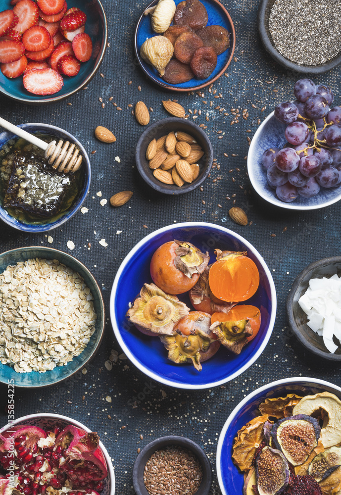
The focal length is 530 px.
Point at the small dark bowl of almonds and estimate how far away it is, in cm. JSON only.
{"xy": [173, 155], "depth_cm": 57.5}
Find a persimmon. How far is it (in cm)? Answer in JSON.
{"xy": [177, 266], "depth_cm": 51.4}
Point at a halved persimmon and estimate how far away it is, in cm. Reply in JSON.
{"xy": [233, 276], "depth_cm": 51.0}
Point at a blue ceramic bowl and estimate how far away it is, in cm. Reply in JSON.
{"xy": [153, 346], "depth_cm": 54.2}
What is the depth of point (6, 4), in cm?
56.6
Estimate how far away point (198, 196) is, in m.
0.589
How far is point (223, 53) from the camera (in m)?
0.580
